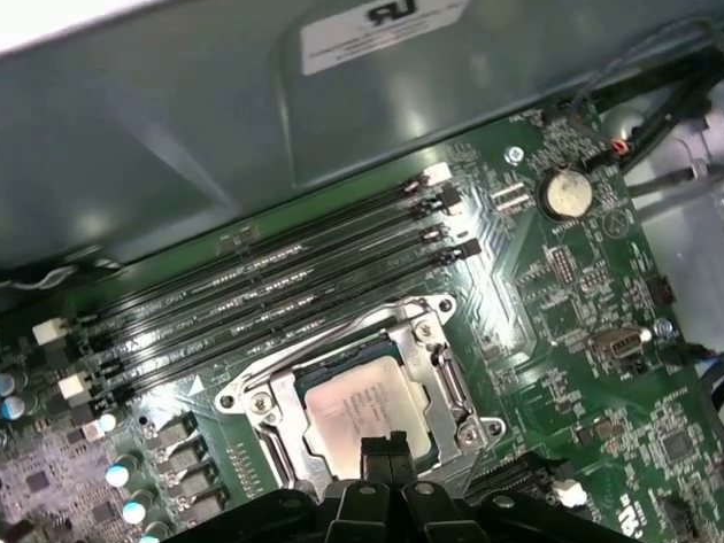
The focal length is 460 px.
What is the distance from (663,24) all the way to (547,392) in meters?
0.142

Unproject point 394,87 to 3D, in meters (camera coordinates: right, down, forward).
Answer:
(0.008, -0.043, 0.107)

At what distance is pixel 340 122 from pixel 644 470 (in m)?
0.198

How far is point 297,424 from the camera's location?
17.3 cm

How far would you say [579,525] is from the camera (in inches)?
3.69

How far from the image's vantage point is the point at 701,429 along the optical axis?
20.2 cm

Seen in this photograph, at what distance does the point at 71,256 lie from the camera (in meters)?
0.148

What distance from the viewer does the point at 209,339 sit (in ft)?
0.572

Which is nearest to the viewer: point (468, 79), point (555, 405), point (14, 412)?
point (468, 79)

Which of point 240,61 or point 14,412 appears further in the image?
point 14,412

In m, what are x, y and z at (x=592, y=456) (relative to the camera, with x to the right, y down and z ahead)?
(0.100, 0.080, 0.195)

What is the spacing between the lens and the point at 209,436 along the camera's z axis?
175mm

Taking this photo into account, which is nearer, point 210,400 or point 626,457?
point 210,400

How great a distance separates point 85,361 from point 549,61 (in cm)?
18.4

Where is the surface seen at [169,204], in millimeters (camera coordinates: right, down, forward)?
(-56, -19, 133)

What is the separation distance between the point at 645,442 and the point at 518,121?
0.151 meters

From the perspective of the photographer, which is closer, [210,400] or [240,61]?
[240,61]

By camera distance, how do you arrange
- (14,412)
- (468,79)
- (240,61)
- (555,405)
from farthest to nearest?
(555,405) → (14,412) → (468,79) → (240,61)

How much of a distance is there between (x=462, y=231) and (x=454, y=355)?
51mm

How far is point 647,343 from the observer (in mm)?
199

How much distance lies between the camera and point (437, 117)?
0.155 meters

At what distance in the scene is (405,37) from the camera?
81mm

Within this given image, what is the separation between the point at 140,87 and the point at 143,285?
12.4 centimetres
